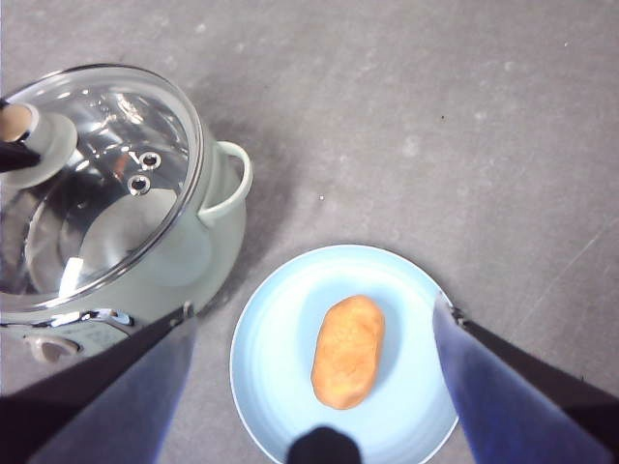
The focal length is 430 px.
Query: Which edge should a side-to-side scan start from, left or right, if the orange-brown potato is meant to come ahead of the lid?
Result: right
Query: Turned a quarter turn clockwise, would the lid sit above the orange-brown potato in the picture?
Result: yes
